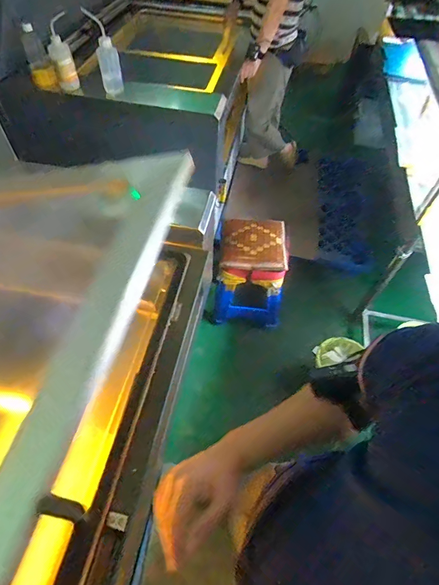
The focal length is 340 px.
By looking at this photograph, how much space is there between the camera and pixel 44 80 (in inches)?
52.51

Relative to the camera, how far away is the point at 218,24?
1911 millimetres

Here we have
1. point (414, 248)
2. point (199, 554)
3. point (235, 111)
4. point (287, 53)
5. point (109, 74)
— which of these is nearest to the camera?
point (199, 554)

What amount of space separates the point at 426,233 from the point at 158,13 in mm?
2053

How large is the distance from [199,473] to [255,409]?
1310 millimetres

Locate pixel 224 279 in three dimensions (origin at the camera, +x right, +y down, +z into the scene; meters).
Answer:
(0.026, -0.065, 1.735)

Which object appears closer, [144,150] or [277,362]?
[144,150]

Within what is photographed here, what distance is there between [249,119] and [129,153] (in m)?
1.120

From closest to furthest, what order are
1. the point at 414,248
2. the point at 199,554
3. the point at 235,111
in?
the point at 199,554 → the point at 414,248 → the point at 235,111

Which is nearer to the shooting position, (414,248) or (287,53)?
(414,248)

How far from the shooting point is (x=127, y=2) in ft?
6.927

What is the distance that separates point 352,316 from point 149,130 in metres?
1.477

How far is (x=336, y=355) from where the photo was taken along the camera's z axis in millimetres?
1682

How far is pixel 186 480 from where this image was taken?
0.422 m

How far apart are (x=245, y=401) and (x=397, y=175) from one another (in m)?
1.257

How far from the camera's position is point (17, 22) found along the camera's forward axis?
3.947 feet

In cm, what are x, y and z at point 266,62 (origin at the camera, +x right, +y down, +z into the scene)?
(25.8, -126.0, 187.0)

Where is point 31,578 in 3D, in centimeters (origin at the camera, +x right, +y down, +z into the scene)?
(-16.4, 25.0, 29.8)

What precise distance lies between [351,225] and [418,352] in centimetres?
152.7

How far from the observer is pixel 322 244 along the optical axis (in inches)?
85.61

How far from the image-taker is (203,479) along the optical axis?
1.401 feet

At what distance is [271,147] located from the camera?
2.536m
